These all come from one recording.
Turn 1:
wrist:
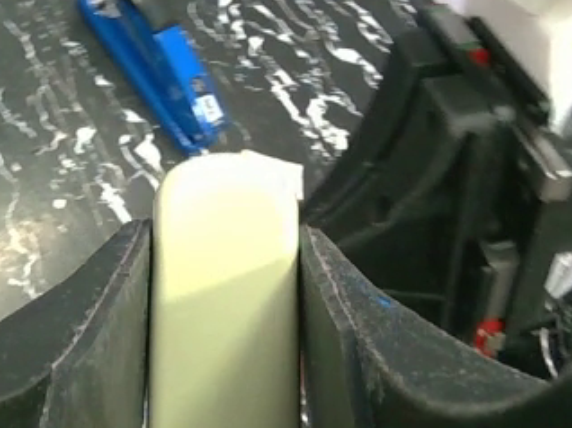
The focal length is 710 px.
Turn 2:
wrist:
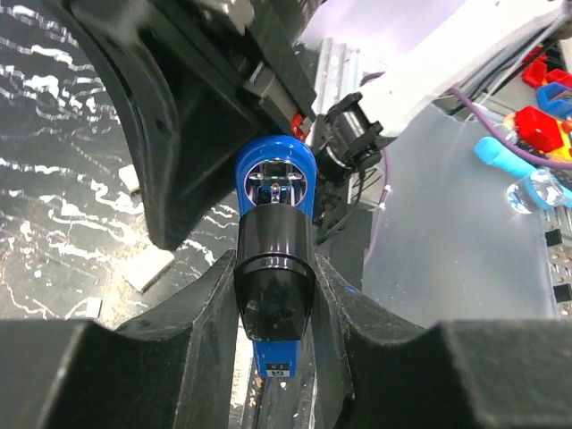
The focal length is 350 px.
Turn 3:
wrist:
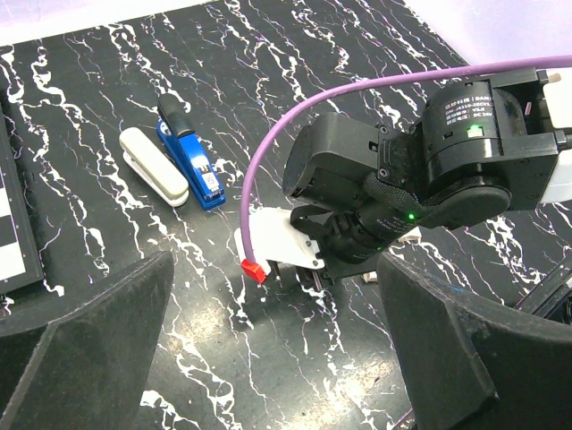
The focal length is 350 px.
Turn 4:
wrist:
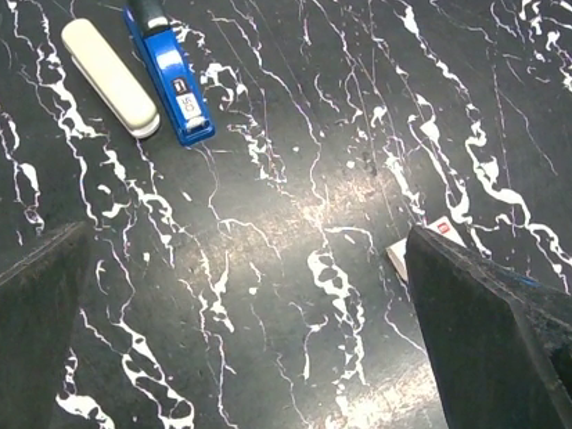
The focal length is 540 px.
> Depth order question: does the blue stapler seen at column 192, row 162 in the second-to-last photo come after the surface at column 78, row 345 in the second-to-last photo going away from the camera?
yes
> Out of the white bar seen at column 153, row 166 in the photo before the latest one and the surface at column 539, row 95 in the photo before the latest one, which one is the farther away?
white bar seen at column 153, row 166 in the photo before the latest one
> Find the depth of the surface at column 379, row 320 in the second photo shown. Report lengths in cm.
7.5
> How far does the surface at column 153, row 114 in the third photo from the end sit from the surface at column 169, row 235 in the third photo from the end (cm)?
7.0
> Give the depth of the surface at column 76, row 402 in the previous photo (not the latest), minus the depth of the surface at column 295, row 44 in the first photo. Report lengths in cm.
-55.3
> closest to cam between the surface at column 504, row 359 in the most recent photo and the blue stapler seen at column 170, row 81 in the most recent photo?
surface at column 504, row 359 in the most recent photo
